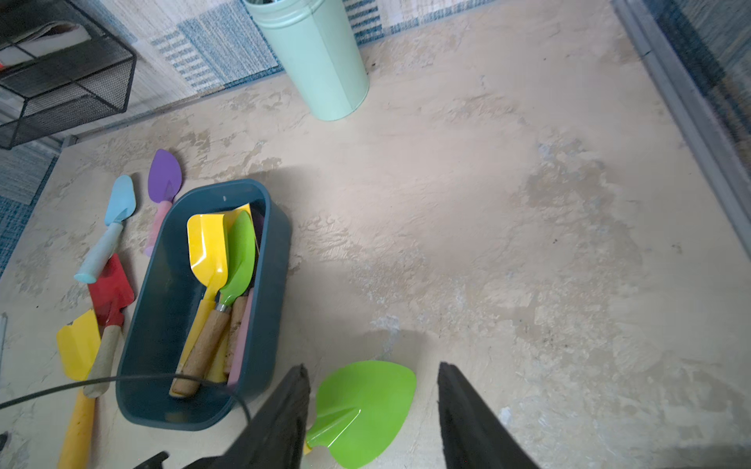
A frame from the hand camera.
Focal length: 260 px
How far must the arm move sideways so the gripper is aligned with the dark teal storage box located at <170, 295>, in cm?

Left by 26.1 centimetres.

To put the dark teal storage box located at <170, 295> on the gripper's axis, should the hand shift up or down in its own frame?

Down.

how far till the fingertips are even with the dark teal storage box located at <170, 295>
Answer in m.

Approximately 0.207 metres.

